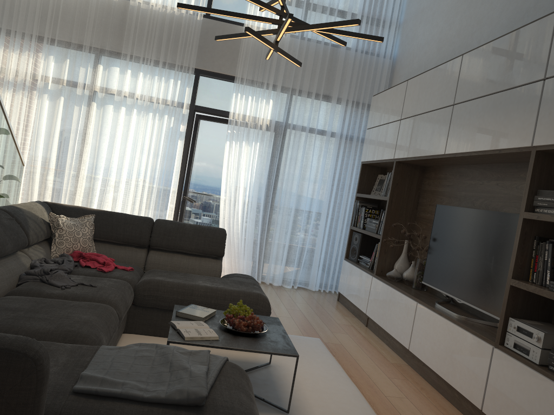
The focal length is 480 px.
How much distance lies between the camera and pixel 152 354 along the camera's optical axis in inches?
78.3

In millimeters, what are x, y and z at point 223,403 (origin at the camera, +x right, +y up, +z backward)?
(-190, -699, -1706)

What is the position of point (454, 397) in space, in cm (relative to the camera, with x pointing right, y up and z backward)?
(116, -125, -314)

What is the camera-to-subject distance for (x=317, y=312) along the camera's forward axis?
502 cm

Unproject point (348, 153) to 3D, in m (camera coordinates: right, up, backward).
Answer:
(0.92, 0.69, -6.14)

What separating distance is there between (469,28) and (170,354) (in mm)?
3957

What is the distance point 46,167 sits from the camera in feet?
18.1

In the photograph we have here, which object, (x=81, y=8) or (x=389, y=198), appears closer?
(x=389, y=198)

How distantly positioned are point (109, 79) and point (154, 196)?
1.47 meters

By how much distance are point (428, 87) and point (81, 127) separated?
3805 mm

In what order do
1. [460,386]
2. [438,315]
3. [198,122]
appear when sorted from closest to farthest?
[460,386], [438,315], [198,122]

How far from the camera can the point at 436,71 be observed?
412cm

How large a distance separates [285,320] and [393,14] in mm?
4053

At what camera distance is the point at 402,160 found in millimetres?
4555

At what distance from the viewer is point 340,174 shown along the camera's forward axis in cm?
613

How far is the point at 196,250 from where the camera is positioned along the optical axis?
414 cm

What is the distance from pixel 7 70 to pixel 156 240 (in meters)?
2.92

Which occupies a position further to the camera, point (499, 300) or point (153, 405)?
point (499, 300)

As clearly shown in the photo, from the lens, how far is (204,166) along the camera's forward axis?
6204 millimetres

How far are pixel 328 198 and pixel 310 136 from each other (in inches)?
31.6

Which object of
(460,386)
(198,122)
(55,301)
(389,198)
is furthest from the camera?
(198,122)

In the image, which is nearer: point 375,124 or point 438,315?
point 438,315

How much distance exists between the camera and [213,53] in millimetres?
5847
